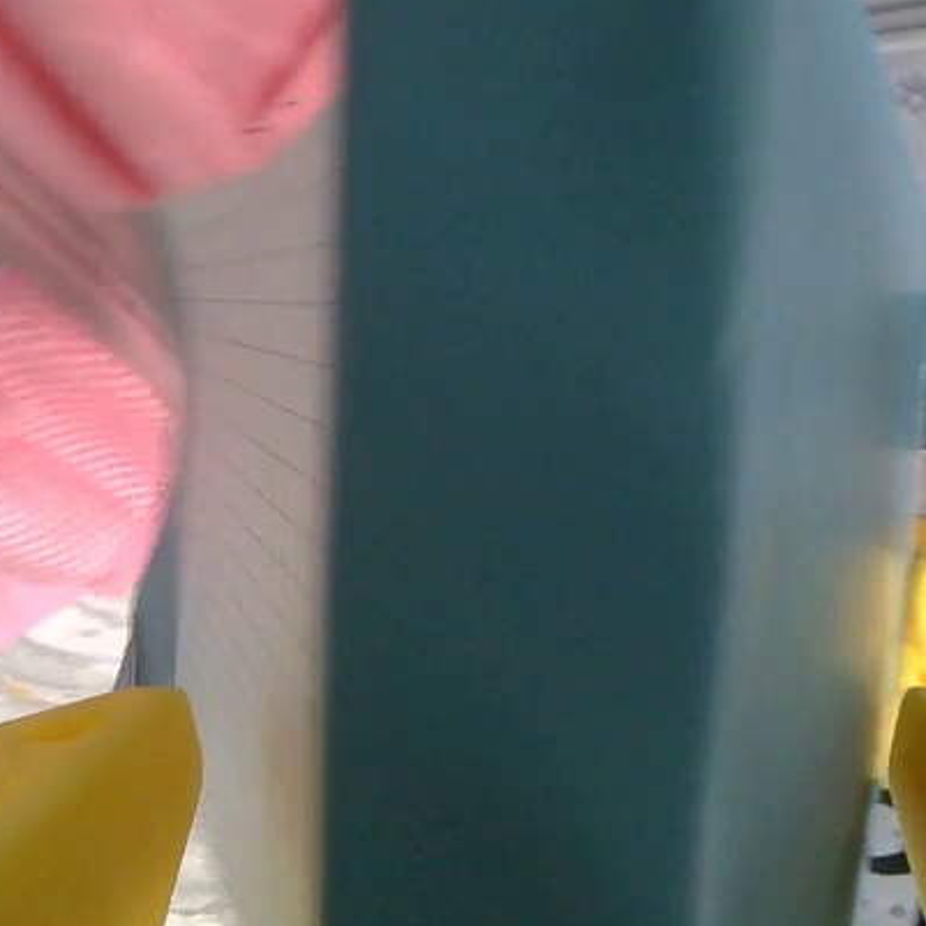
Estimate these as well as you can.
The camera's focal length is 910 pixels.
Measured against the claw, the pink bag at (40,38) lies left.
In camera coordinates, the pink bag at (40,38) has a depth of 139 millimeters.
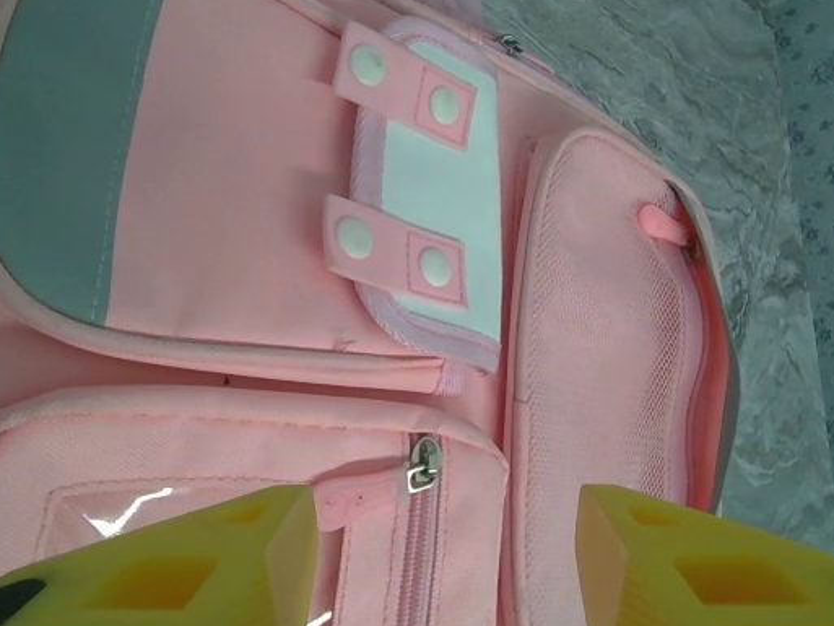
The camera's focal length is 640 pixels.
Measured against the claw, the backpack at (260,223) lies left.
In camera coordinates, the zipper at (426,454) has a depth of 194 millimeters.
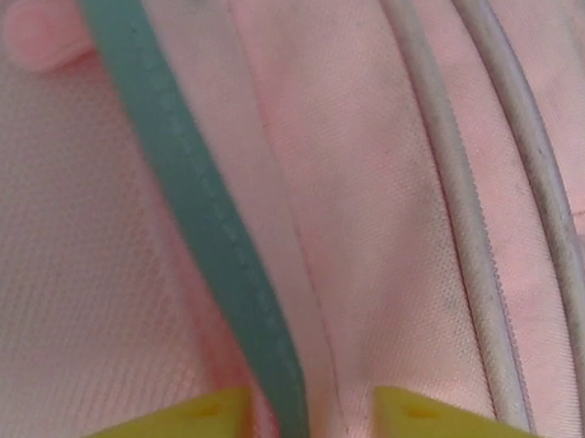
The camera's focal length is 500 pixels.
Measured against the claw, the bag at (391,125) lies right.
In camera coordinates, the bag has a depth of 112 millimeters.
